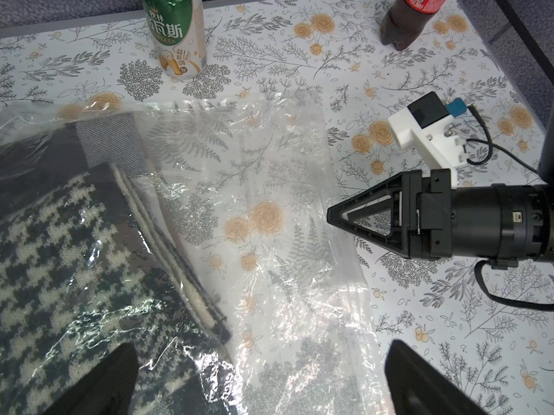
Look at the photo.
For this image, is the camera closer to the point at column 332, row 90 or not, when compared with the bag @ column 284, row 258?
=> No
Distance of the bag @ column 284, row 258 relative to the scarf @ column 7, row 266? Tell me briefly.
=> roughly 0.247 metres
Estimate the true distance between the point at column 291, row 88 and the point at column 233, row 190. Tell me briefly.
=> roughly 0.174 metres
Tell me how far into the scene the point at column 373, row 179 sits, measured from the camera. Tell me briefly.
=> About 0.366 metres.
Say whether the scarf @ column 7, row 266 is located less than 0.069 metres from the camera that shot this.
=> No
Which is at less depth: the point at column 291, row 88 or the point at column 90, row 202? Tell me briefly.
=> Looks like the point at column 90, row 202.
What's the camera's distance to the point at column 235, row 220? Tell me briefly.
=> Close to 0.310 metres.
